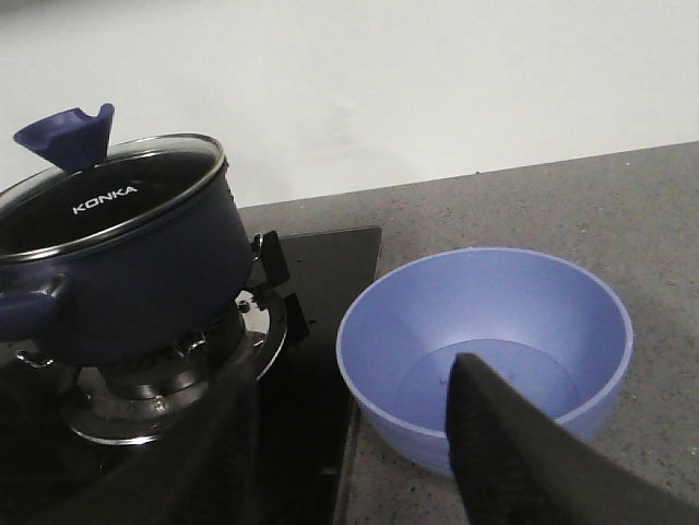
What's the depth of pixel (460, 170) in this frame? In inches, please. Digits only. 24.5
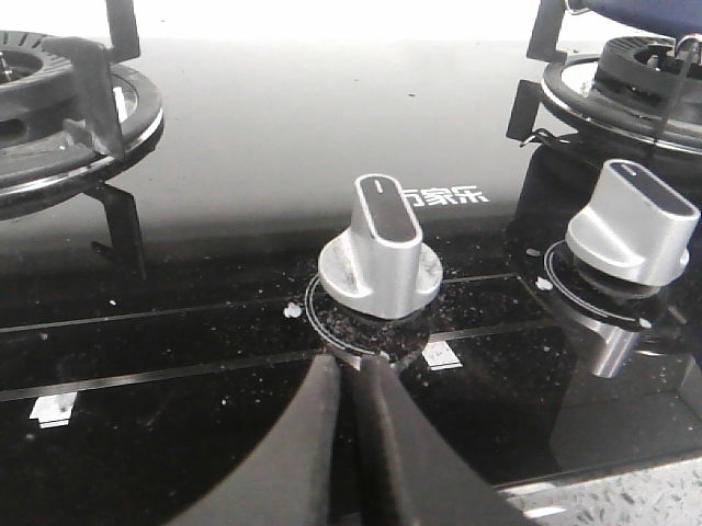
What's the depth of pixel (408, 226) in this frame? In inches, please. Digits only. 6.5
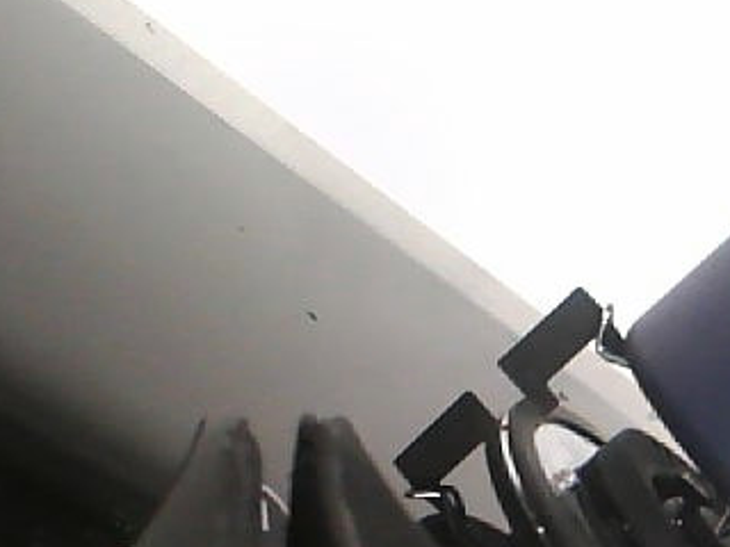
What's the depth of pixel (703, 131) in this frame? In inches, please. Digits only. 26.3
